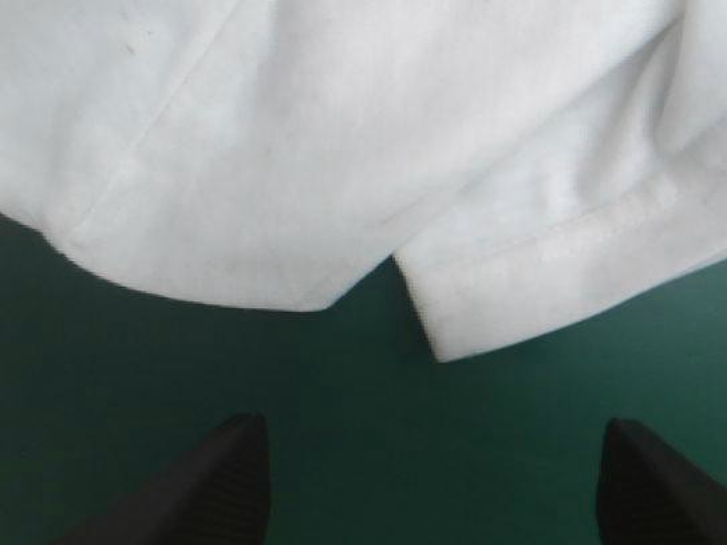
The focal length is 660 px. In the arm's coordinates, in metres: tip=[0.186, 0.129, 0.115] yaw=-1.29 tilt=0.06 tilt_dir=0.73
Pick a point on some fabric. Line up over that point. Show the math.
Fabric: at (549, 157)
Spot straight below the gripper: (436, 377)
Gap right in the picture: about 0.022 m
Gap up in the picture: about 0.053 m
Picture right, in the arm's axes = (cos(yaw), sin(yaw)) = (cos(-1.29), sin(-1.29)) = (0.277, -0.961)
Picture up, in the arm's axes = (-sin(yaw), cos(yaw)) = (0.961, 0.277)
Move = gap right * picture right + gap up * picture up = 0.022 * (0.277, -0.961) + 0.053 * (0.961, 0.277) = (0.057, -0.006) m
New position = tip + move = (0.186, 0.129) + (0.057, -0.006) = (0.243, 0.123) m
Length of the move = sqrt(0.057^2 + (-0.006)^2) = 0.057 m
Lined up already (within 0.02 m)? 0.057 >= 0.02, so no
